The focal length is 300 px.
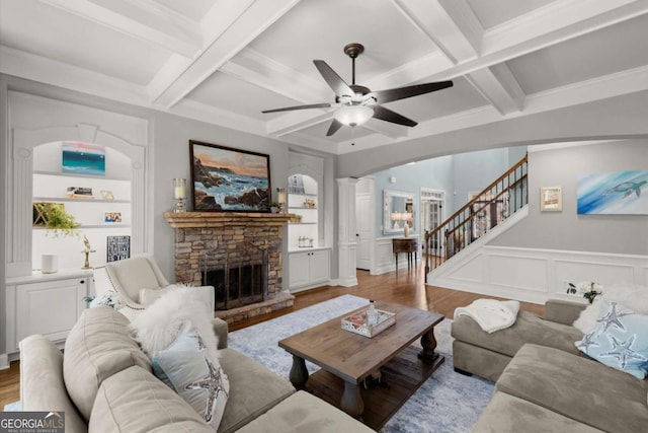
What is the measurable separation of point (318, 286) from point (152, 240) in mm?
3188

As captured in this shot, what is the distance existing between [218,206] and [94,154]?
1.51m

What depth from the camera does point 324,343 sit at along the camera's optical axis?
2330 millimetres

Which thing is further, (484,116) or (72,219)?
(484,116)

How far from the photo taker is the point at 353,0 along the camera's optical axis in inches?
84.7

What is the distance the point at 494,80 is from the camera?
3.02 meters

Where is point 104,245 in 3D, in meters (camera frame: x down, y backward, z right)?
(0.36, -3.61, -2.65)

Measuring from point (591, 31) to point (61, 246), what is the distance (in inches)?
213

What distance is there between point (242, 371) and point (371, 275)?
18.7 ft

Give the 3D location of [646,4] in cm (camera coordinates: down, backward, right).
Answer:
(-138, -194, 210)

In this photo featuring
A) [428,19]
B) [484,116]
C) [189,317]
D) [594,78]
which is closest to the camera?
[189,317]

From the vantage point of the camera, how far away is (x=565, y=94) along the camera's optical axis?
11.5 feet

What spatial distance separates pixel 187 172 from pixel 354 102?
2.60m

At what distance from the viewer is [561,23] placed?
85.8 inches

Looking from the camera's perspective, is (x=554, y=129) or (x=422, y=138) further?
(x=422, y=138)

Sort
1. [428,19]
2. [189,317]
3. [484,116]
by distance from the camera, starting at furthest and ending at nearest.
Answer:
1. [484,116]
2. [428,19]
3. [189,317]

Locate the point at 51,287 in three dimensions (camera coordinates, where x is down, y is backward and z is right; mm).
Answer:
(711, -2994, -2738)

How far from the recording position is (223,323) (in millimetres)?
2283

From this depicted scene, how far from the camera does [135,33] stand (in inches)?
90.4

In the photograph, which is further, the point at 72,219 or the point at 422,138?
the point at 422,138

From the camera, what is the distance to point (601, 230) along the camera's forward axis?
4.45 metres

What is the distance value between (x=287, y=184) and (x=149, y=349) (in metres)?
4.02

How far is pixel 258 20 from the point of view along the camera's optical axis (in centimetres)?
214
